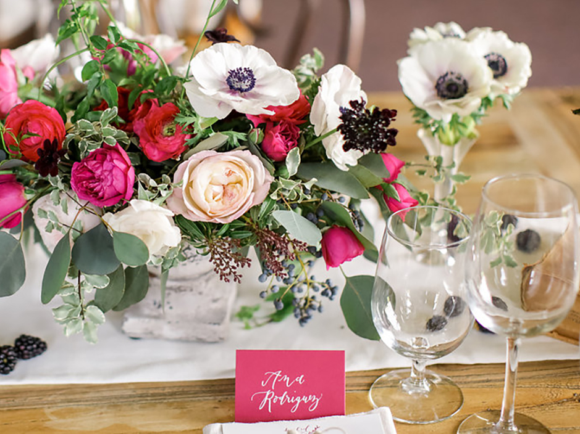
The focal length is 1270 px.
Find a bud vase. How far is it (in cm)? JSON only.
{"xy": [448, 160], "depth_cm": 136.5}
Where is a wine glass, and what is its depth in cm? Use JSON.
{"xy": [420, 310], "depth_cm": 110.9}
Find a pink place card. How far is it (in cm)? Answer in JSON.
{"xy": [288, 384], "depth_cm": 115.0}
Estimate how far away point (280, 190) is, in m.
1.151
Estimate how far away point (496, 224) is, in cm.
106.9
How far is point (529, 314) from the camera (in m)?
1.076
